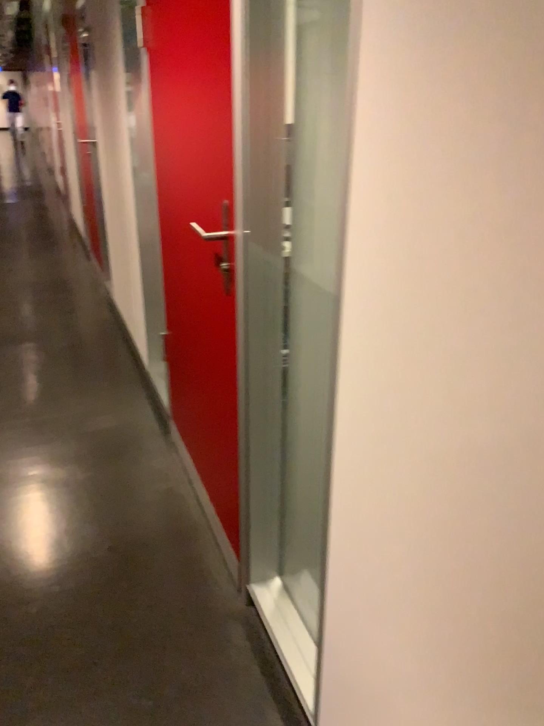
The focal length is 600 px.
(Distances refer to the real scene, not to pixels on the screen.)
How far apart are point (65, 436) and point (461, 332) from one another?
2279 millimetres

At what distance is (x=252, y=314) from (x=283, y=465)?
1.33ft

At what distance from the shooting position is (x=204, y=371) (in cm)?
185

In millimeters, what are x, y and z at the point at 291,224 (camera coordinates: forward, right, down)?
(1300, 45, -281)

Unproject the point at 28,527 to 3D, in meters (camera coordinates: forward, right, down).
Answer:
(2.06, -0.83, 0.59)

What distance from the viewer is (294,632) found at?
5.11 ft

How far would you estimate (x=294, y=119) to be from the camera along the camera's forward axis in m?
1.22

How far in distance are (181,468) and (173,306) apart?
2.13ft

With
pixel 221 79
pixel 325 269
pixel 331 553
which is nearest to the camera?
pixel 331 553

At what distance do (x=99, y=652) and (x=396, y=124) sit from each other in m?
1.51

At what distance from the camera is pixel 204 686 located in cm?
152

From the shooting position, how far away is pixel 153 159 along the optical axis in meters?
2.39

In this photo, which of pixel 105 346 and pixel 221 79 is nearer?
pixel 221 79

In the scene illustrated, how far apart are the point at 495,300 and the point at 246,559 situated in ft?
4.28

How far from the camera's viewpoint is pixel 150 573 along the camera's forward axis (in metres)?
1.87

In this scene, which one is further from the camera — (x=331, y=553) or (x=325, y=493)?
(x=325, y=493)

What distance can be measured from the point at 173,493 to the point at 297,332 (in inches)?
44.8

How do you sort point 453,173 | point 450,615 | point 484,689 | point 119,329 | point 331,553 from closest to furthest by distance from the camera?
point 453,173, point 484,689, point 450,615, point 331,553, point 119,329

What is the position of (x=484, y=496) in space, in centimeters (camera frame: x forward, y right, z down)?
(67, 24, 16)

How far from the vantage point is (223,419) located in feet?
5.56

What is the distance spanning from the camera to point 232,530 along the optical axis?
5.94ft

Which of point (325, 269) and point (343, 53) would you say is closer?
point (343, 53)

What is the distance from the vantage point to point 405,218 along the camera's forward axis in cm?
74
